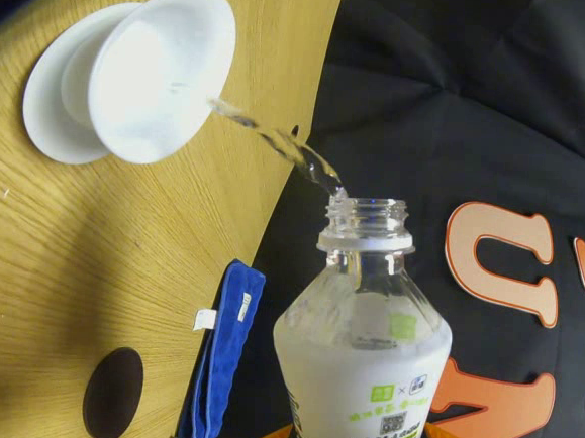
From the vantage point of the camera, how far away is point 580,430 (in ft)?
1.064

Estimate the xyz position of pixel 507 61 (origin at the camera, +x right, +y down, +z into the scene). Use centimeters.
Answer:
(50.2, -50.8, 61.0)

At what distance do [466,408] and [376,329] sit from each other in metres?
0.514

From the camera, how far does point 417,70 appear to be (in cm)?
70.7

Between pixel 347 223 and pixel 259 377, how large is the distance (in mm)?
478

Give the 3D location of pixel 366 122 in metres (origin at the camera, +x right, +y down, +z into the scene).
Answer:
(0.158, -0.259, 0.710)

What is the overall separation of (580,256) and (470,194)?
1.169 ft

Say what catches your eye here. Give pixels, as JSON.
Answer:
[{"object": "thin stream", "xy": [281, 141]}, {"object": "water bottle", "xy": [360, 386]}]

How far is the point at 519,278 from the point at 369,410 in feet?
2.103

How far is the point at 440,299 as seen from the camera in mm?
507

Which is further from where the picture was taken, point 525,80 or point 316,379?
point 525,80

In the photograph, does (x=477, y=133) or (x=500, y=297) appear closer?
(x=500, y=297)

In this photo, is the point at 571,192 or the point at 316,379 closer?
the point at 316,379

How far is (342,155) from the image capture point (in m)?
0.671

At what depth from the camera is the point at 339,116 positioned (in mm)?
714

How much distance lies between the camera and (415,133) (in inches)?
27.44

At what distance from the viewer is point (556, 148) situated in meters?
0.733

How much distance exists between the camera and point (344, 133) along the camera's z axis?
0.697 metres
